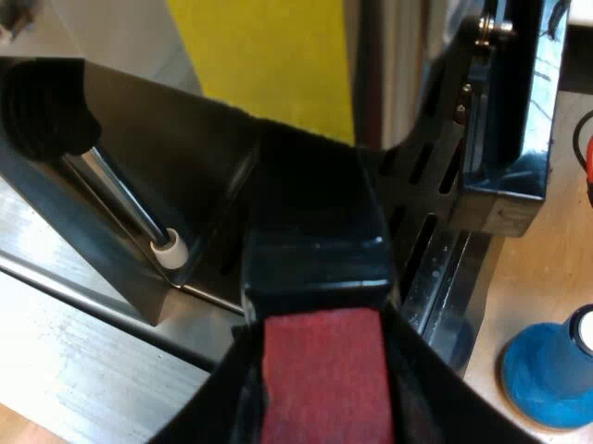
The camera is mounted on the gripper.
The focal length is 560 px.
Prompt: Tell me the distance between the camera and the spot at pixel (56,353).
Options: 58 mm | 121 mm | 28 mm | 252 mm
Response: 252 mm

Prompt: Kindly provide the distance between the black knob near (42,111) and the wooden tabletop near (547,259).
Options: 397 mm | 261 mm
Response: 261 mm

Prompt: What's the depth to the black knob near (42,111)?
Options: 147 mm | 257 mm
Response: 147 mm

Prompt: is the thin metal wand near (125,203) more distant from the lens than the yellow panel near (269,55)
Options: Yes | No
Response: Yes

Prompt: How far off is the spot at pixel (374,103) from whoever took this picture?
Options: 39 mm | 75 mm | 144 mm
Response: 75 mm

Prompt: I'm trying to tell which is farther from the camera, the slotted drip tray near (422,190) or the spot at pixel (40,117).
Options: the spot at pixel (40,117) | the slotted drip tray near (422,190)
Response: the slotted drip tray near (422,190)

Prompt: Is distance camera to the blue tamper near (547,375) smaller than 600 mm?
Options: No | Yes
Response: Yes

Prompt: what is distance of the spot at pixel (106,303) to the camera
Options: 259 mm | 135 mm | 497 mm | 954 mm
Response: 259 mm

